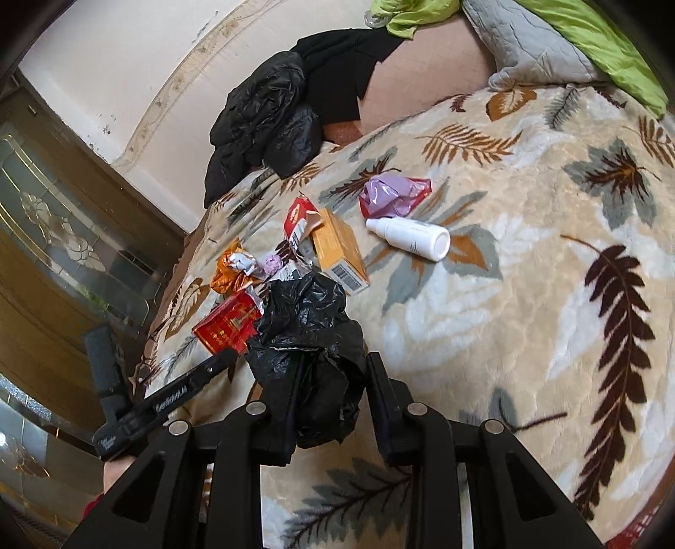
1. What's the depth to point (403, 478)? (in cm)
I'd say 12.8 cm.
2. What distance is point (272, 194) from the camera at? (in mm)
I'd estimate 536 mm.
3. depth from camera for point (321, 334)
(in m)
About 0.117 m from the camera.
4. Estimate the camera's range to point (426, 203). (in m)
Close to 0.258 m.
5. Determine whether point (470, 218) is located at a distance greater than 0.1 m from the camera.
yes
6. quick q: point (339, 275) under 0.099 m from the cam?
no
